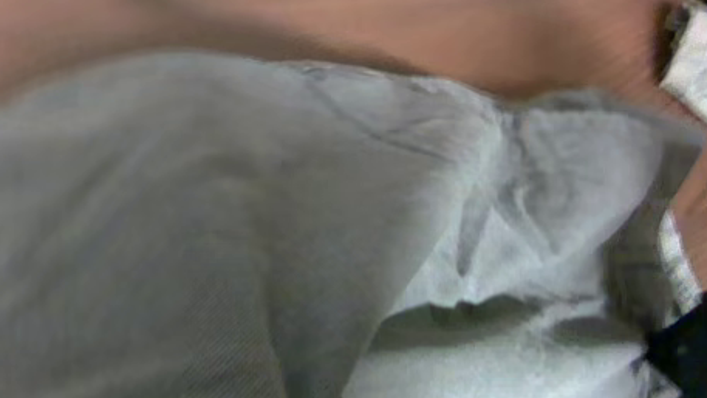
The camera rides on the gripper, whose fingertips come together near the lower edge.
[request] Should the hand be moved left or right to match up with the grey cloth at x=152, y=181?
[A] left
[B] right
[reply] [A]
[request] I need the approach-axis distance from the fingertips to the grey cloth at x=152, y=181.
[A] 77 mm
[B] 282 mm
[C] 147 mm
[reply] [C]
